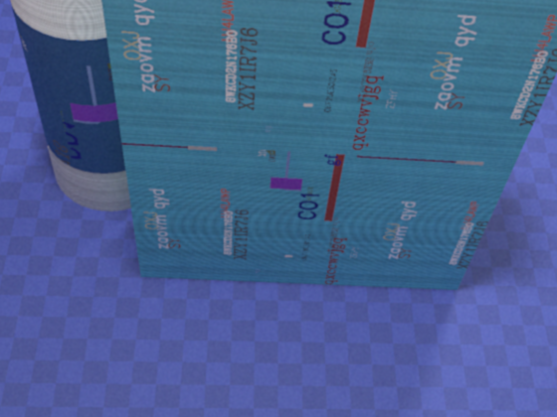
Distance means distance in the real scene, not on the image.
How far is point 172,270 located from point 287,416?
0.111 metres

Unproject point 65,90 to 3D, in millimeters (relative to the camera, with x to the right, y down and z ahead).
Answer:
(-113, -63, 462)

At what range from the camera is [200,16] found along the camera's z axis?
1.151ft

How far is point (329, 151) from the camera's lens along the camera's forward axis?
0.421 m

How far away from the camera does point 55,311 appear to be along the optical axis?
51.1 centimetres

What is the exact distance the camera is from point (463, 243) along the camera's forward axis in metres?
0.488

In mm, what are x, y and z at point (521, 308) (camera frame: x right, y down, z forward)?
(151, 62, 529)

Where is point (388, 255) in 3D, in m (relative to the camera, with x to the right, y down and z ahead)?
(0.064, 0.028, 0.500)

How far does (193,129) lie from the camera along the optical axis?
410 millimetres

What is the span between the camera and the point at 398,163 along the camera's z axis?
0.428m

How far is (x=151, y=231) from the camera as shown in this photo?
0.484 metres

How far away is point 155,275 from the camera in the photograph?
0.524 m

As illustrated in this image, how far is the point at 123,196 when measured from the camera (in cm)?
54.2

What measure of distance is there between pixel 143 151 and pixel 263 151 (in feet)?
0.191
